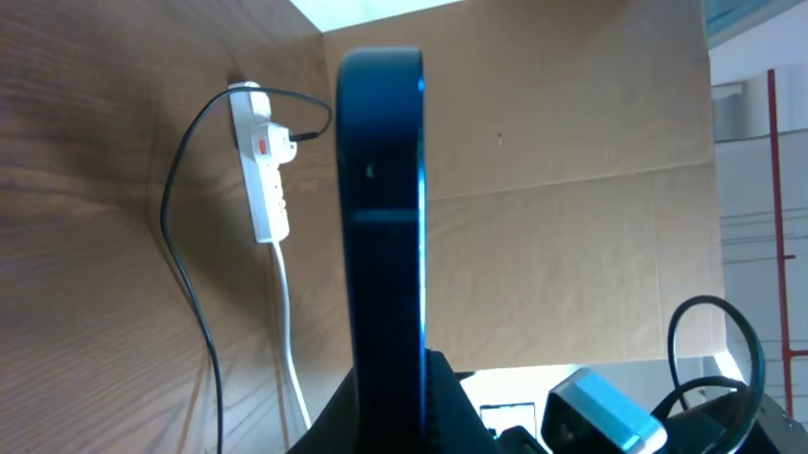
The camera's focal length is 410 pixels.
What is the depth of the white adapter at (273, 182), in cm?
53.5
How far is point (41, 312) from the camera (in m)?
0.260
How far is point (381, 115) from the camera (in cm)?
4.9
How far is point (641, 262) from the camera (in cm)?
86.0
